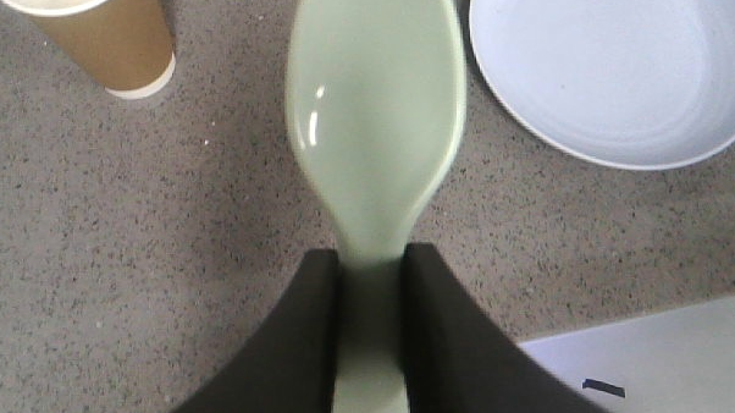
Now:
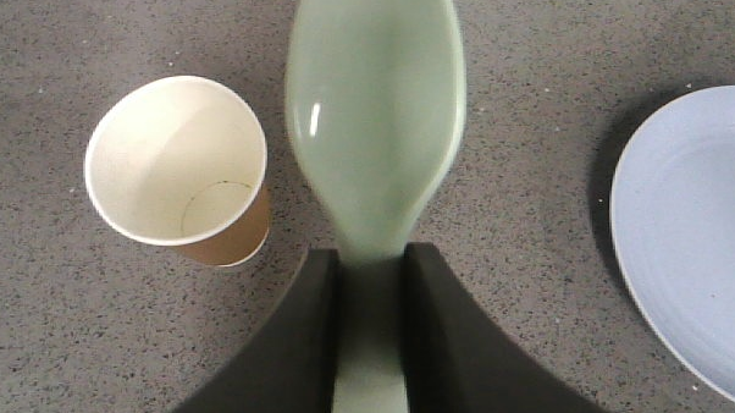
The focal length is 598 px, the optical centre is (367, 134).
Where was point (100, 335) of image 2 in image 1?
[25, 159]
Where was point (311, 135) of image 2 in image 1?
moved
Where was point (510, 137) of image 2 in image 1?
out of view
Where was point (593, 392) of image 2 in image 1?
[458, 166]
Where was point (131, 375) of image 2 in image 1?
[55, 188]
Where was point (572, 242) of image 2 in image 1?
hidden
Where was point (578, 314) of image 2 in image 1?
hidden
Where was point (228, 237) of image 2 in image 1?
[115, 23]
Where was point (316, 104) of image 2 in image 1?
moved
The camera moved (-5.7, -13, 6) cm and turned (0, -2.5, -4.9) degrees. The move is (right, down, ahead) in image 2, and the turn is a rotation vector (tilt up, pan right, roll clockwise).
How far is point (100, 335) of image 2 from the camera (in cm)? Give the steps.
Same point in image 1: (25, 159)
Lens distortion: small
Corrected for the turn = (25, 159) rotated by (0, 2.5, 4.9) degrees = (58, 131)
Disparity in y = 131 - 335 = -204 px
Pixels from centre = 131 - 134 = -3 px
Depth = (focal length × move down - pixels from centre × move ahead) / disparity = (598 × (-13) - (-3) × 6) / (-204) = (-7774 - (-18)) / (-204) = -7756 / (-204) = 38.0 cm
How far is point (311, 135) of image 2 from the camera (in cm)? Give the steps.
Same point in image 1: it moved, so can't triangulate
Depth by eye ≈ 12.2 cm
